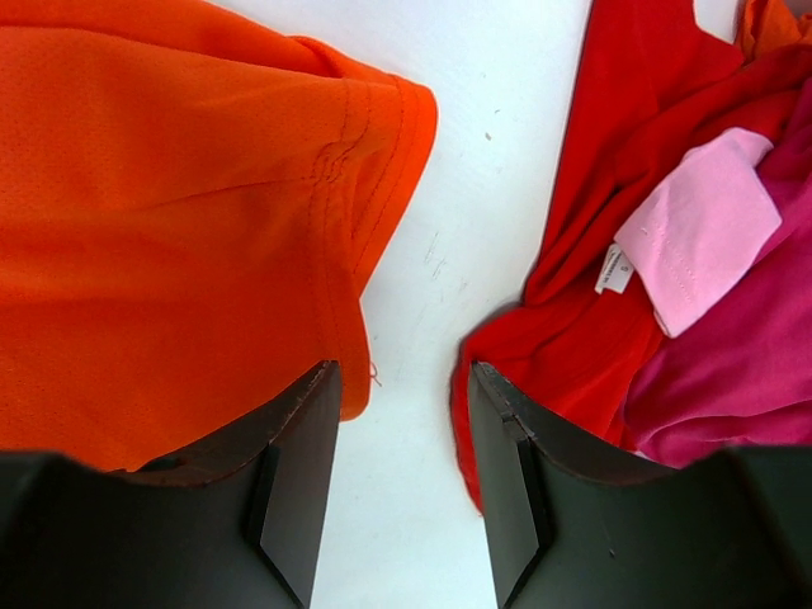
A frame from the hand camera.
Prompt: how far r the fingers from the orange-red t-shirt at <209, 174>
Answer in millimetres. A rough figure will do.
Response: 80 millimeters

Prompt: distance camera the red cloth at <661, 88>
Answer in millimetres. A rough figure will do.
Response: 264 millimeters

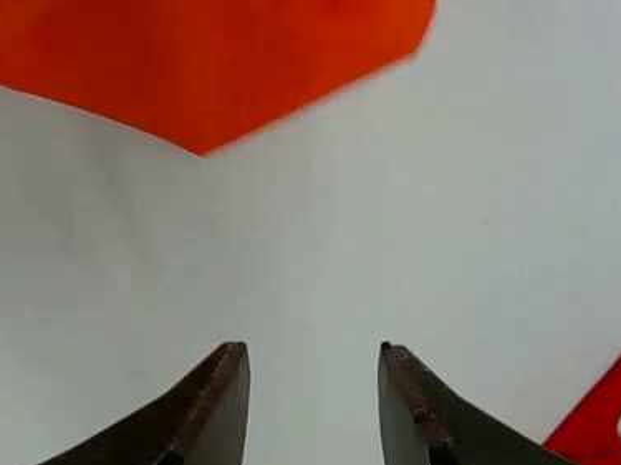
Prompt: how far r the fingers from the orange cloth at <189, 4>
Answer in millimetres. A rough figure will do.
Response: 135 millimeters

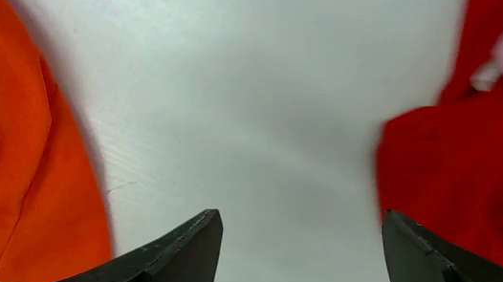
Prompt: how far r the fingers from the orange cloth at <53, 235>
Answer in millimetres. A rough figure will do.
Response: 214 millimeters

